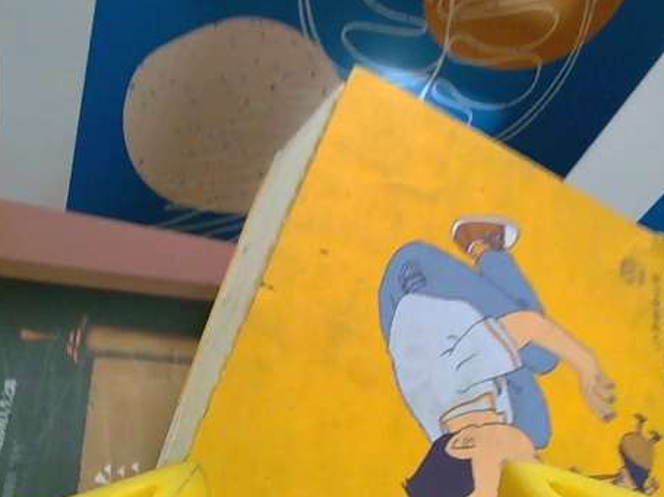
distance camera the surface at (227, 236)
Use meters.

0.514 m

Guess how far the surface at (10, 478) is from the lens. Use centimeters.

13.9 cm

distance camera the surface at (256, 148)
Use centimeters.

46.1 cm

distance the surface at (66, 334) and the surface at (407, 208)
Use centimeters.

10.8 cm

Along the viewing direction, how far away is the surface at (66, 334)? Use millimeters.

173 mm

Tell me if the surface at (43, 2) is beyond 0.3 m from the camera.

yep

